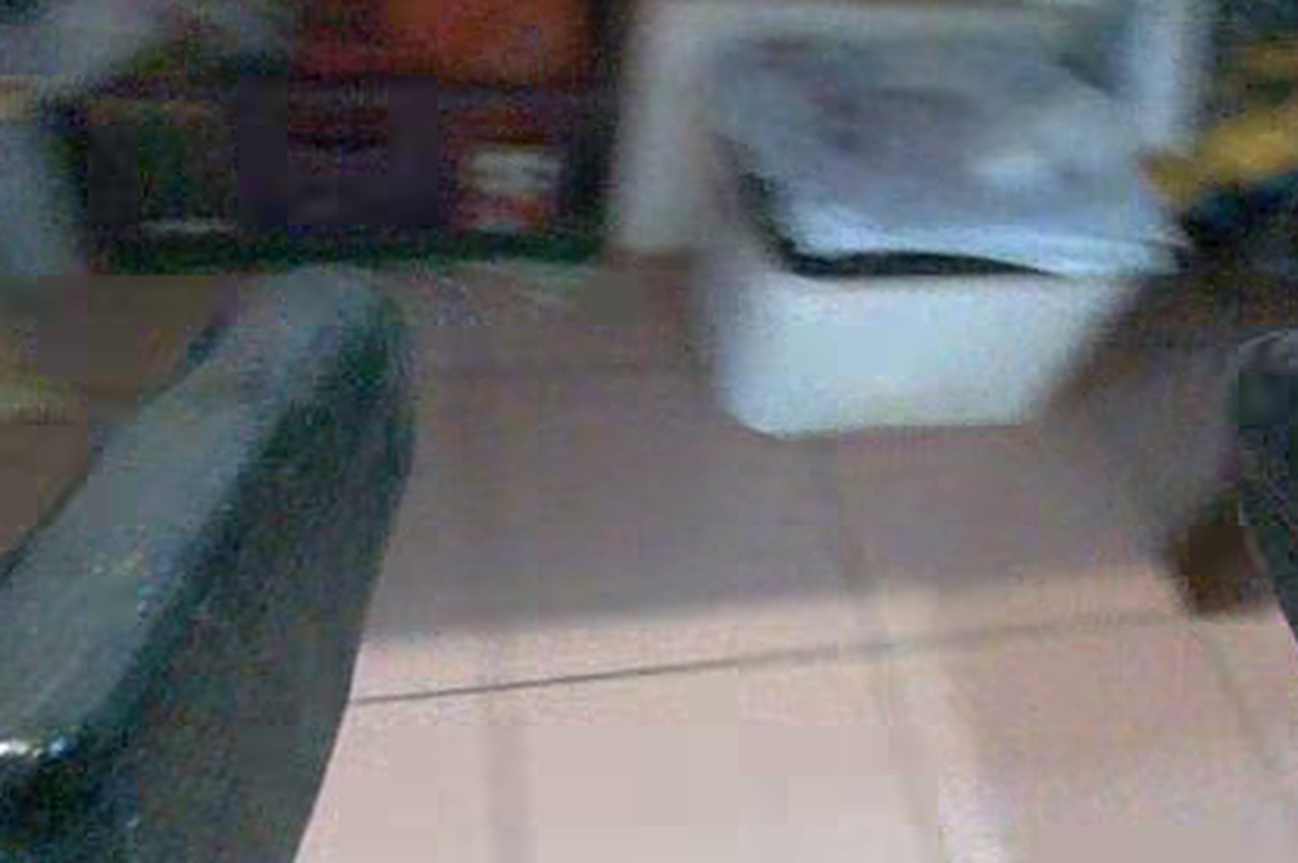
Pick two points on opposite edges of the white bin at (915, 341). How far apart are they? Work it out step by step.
True size ~ 31.5 cm
Edge pixels: (696, 293), (1066, 374)
Apparent size = sqrt((1066 - 696)**2 + (374 - 293)**2) = 379 px
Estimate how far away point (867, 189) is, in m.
0.891
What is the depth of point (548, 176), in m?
1.095
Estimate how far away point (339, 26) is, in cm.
97.0
